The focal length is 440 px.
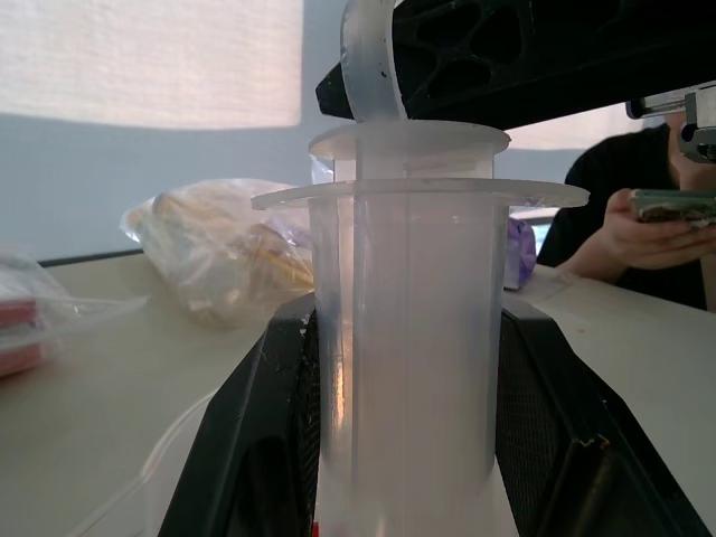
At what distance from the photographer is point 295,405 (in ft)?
0.20

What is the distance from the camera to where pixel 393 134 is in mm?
73

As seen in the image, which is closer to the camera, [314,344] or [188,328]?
[314,344]

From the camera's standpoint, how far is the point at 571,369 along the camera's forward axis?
0.07 m

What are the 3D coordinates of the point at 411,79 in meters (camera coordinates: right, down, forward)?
(0.009, -0.033, 0.078)

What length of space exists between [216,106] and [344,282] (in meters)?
0.75

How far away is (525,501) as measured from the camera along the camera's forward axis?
0.234ft

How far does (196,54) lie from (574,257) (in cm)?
67.7

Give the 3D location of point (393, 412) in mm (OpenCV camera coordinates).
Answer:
(6, 25, 79)

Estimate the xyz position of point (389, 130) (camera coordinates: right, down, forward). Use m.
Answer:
(0.005, -0.023, 0.073)

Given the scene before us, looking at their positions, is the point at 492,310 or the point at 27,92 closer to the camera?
the point at 492,310

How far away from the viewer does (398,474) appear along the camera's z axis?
3.23 inches

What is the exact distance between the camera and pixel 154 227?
0.50 metres

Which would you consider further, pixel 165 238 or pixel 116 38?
pixel 116 38

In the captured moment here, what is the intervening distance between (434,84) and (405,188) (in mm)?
21

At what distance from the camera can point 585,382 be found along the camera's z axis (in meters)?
0.06

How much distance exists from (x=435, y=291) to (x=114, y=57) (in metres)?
0.71

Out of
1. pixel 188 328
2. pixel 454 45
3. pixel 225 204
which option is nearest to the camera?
pixel 454 45

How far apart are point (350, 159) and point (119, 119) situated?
2.281ft

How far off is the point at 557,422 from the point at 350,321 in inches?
1.42

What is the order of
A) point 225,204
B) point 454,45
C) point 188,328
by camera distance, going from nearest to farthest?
point 454,45
point 188,328
point 225,204

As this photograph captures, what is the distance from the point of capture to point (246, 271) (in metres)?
0.40

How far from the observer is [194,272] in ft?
1.28
